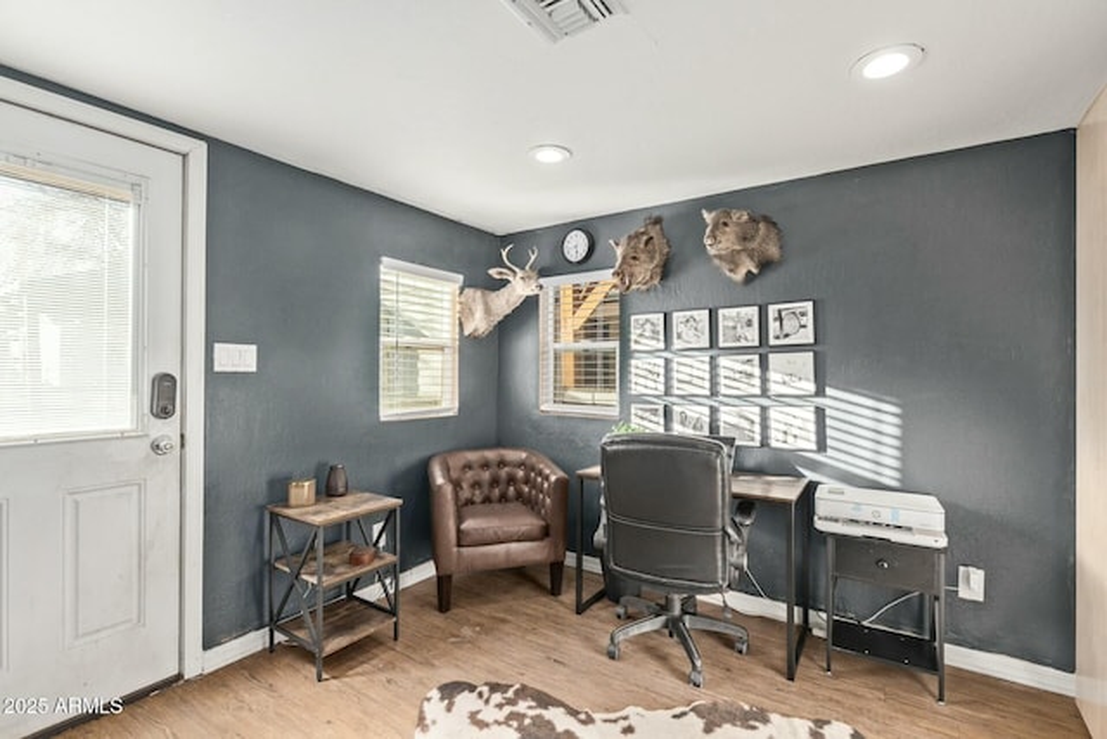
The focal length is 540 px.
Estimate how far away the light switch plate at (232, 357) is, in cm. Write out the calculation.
Endpoints: (212, 357), (257, 357)
Actual size: about 21.0 cm
Size in pixels = 257 - 212 = 45 px
Depth = focal length * actual size / size in pixels = 540 * 21.0 / 45 = 252.0 cm
